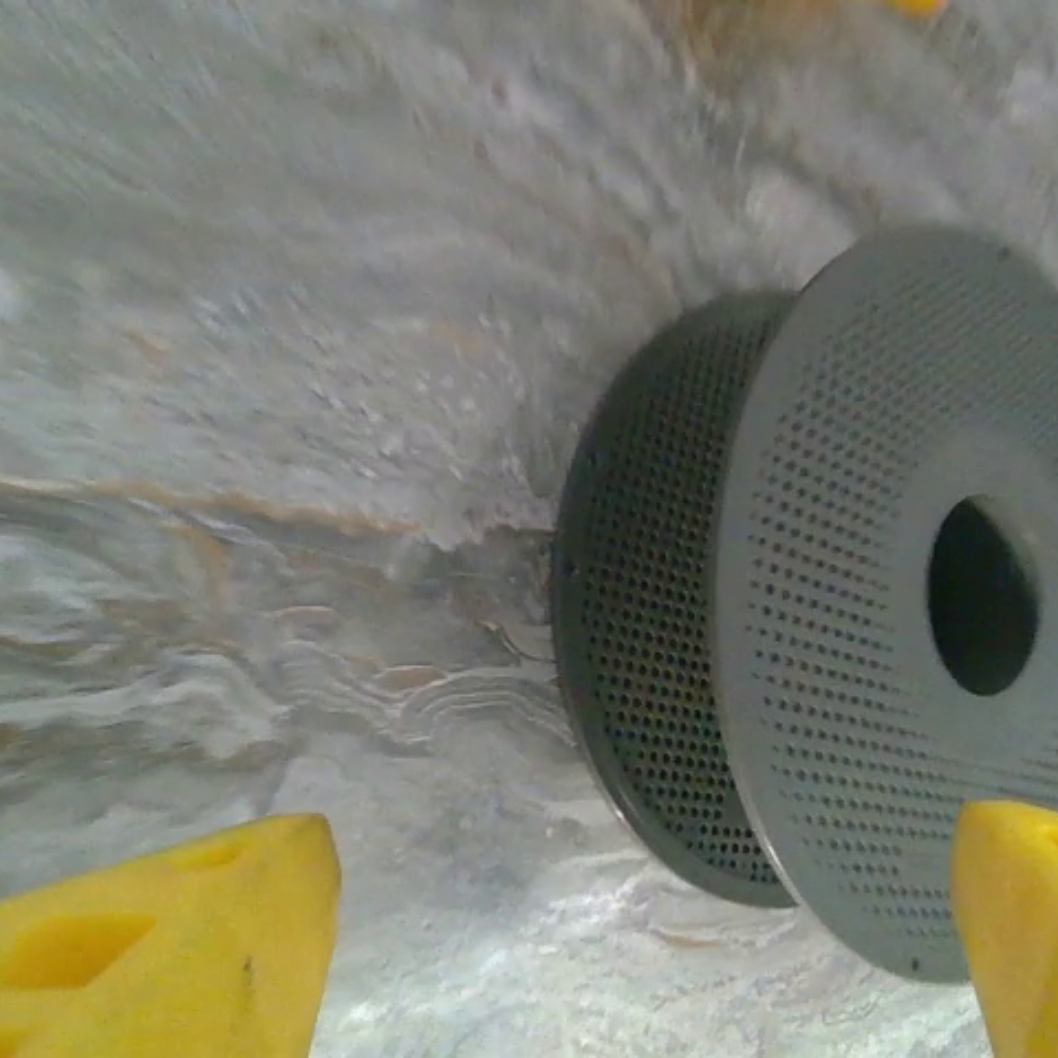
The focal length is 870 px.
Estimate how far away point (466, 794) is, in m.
0.21
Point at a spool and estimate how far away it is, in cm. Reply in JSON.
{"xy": [836, 640], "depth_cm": 19.5}
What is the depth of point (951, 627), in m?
0.24
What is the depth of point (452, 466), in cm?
21.6
